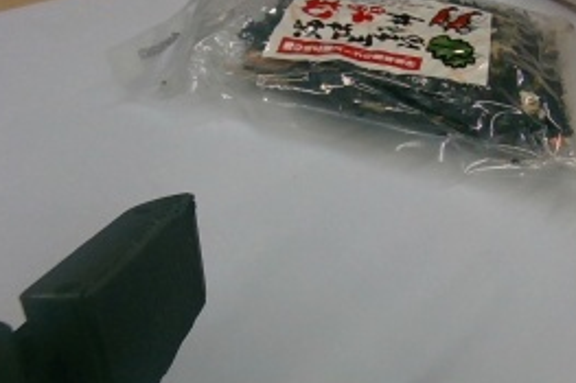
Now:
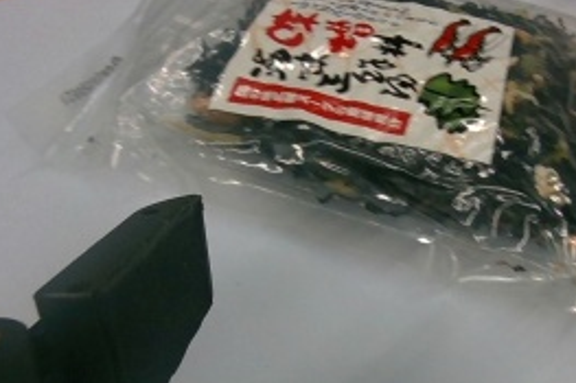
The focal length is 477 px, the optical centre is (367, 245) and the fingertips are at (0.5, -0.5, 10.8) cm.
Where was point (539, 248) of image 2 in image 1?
[529, 144]
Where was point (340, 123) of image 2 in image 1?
[368, 63]
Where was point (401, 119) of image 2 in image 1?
[415, 61]
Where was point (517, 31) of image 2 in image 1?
[495, 15]
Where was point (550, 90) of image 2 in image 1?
[525, 48]
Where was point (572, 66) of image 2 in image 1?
[539, 37]
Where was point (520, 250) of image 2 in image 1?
[514, 146]
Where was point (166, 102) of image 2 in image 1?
[227, 52]
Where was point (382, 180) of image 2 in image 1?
[406, 97]
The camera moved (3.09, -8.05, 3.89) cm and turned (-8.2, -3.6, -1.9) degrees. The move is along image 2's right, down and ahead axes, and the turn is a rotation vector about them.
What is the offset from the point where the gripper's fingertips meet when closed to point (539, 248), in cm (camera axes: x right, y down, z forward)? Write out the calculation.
Same point in image 1: (529, 144)
Lens distortion: small
Without the rotation = (529, 144) rotated by (8.2, 3.6, 1.9) degrees = (576, 73)
Disparity in y = 73 - 248 = -175 px
Pixels from centre = 73 - 245 = -172 px
Depth = (focal length * move down - pixels from centre * move ahead) / disparity = (477 * (-8.05) - (-172) * 3.89) / (-175) = (-3839.85 - (-669.08)) / (-175) = -3170.77 / (-175) = 18.1 cm
Right of the camera = (x - centre x) * depth / focal length = (539 - 367) * 18.1 / 477 = 6.5 cm
Down from the camera = (y - centre y) * depth / focal length = (248 - 245) * 18.1 / 477 = 0.1 cm
From the fingertips = (right, down, depth) - fingertips = (6.5, 0.1, 18.1) - (0.5, -0.5, 10.8) = (6.0, 0.6, 7.3) cm
Between the fingers? no
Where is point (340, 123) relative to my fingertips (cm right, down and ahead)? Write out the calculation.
Same point in image 1: (368, 63)
Lens distortion: small
Without the rotation = (368, 63) rotated by (8.2, 3.6, 1.9) degrees = (407, -20)
Disparity in y = -20 - 123 = -143 px
Pixels from centre = -20 - 245 = -265 px
Depth = (focal length * move down - pixels from centre * move ahead) / disparity = (477 * (-8.05) - (-265) * 3.89) / (-143) = (-3839.85 - (-1030.85)) / (-143) = -2809 / (-143) = 19.6 cm
Right of the camera = (x - centre x) * depth / focal length = (340 - 367) * 19.6 / 477 = -1.1 cm
Down from the camera = (y - centre y) * depth / focal length = (123 - 245) * 19.6 / 477 = -5.0 cm
From the fingertips = (right, down, depth) - fingertips = (-1.1, -5.0, 19.6) - (0.5, -0.5, 10.8) = (-1.6, -4.5, 8.8) cm
Between the fingers? no
